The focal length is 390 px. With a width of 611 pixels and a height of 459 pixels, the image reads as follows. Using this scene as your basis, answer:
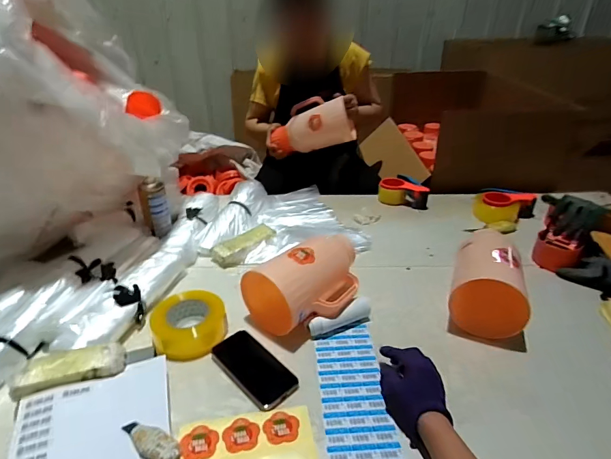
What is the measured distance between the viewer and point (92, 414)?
57.1 cm

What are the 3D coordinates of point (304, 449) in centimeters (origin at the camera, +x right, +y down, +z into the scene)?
(-0.1, 31.6, 56.4)

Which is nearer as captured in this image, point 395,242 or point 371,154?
point 395,242

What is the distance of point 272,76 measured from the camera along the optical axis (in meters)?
1.434

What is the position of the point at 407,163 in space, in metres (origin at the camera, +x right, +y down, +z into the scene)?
(0.372, -0.240, 1.430)

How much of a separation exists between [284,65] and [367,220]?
68.5 centimetres

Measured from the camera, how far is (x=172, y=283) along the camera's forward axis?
878mm

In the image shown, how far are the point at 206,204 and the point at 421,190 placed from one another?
0.626 metres

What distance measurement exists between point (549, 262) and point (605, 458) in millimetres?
394

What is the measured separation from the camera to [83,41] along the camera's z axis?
1137 mm

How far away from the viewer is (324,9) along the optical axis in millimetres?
1279

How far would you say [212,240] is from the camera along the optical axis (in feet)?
3.242

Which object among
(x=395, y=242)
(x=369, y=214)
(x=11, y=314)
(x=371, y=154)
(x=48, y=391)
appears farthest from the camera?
(x=371, y=154)

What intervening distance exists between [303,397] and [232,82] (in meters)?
2.449

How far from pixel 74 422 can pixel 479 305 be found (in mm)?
747

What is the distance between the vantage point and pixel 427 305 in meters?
0.794

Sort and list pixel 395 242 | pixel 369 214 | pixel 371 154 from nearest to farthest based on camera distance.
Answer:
1. pixel 395 242
2. pixel 369 214
3. pixel 371 154

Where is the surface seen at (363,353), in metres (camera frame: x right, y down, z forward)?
(0.105, 0.226, 0.716)

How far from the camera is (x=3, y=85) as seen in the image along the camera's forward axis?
2.107ft

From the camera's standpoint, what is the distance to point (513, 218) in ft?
3.550

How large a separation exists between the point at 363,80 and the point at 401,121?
0.609 m

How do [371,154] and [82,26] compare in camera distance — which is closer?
[82,26]

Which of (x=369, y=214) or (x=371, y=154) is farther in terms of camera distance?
(x=371, y=154)
